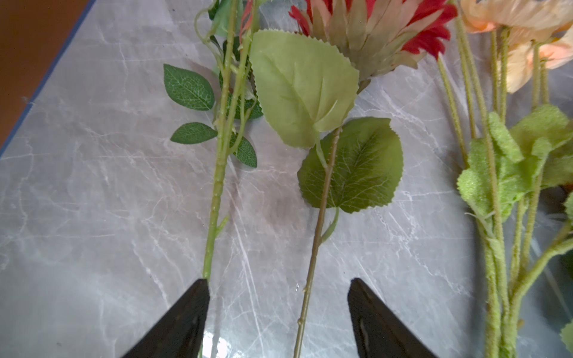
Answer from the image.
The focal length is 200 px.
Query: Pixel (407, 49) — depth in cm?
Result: ~12.5 cm
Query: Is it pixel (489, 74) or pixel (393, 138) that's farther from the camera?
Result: Pixel (489, 74)
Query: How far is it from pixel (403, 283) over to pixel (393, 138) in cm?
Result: ~10.0 cm
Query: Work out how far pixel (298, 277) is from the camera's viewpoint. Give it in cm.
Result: ~14.9 cm
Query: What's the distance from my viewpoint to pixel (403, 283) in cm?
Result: ~14.8 cm
